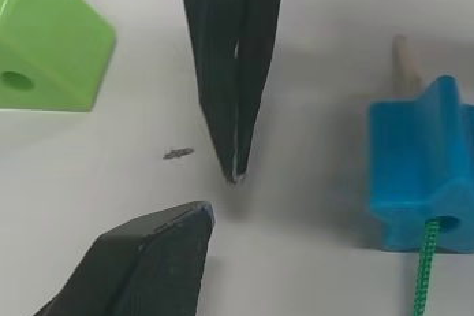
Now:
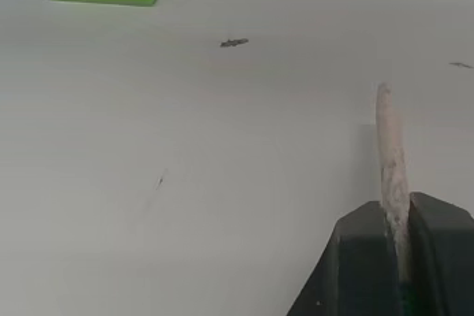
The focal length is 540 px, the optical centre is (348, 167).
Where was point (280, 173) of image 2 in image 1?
[223, 314]
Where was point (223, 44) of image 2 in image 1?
[166, 156]
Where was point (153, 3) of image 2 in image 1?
[90, 108]
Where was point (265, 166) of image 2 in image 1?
[207, 307]
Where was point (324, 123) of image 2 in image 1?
[270, 251]
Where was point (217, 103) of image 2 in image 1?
hidden
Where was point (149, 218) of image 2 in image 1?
out of view
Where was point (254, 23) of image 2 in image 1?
[197, 129]
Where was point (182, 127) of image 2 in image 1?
hidden
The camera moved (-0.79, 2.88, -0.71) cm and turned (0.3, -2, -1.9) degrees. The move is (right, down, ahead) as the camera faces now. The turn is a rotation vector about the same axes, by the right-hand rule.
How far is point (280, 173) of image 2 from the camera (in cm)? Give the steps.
Same point in image 1: (223, 314)
Lens distortion: small
Without the rotation = (223, 314) rotated by (-0.3, 2, 1.9) degrees = (238, 312)
Disparity in y = 312 - 173 = 139 px
Pixels from centre = 312 - 167 = 145 px
Depth = (focal length · move down - pixels from centre · move ahead) / disparity = (540 · 2.88 - 145 · (-0.71)) / 139 = (1555.2 - (-102.95)) / 139 = 1658.15 / 139 = 11.9 cm
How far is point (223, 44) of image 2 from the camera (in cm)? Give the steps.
Same point in image 1: (166, 156)
Lens distortion: small
Without the rotation = (166, 156) rotated by (-0.3, 2, 1.9) degrees = (187, 153)
Disparity in y = 153 - 44 = 109 px
Pixels from centre = 153 - 167 = -14 px
Depth = (focal length · move down - pixels from centre · move ahead) / disparity = (540 · 2.88 - (-14) · (-0.71)) / 109 = (1555.2 - 9.94) / 109 = 1545.26 / 109 = 14.2 cm
